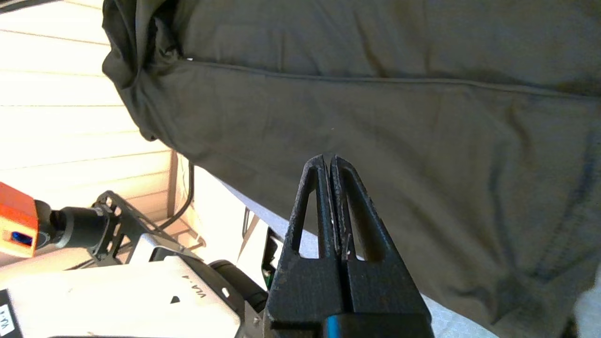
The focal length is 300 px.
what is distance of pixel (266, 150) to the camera 334 mm
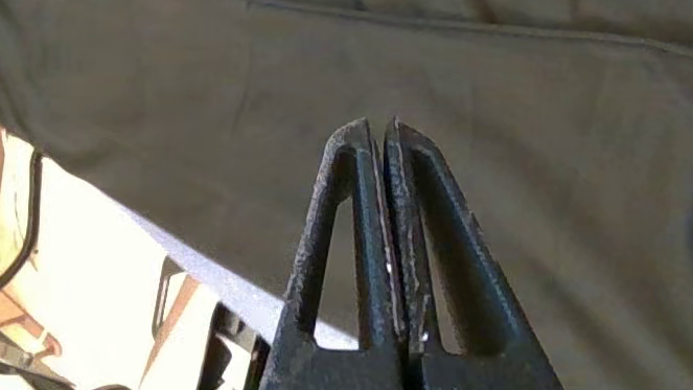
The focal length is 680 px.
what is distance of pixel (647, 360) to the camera 253 mm
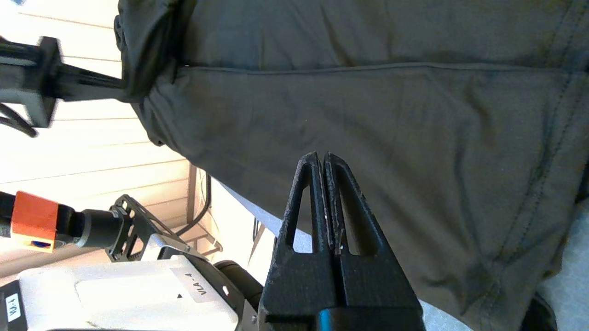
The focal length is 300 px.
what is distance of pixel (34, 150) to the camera 1055 mm
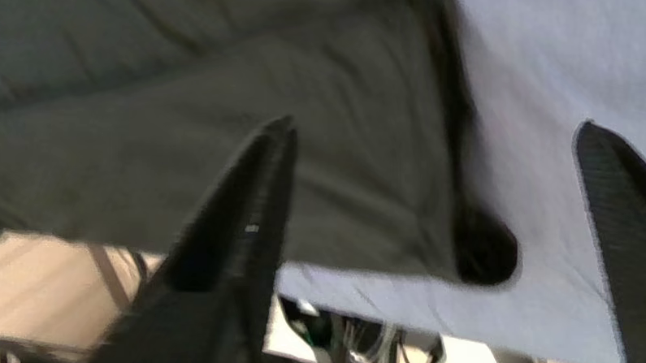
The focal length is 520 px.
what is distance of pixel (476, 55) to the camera 236 mm
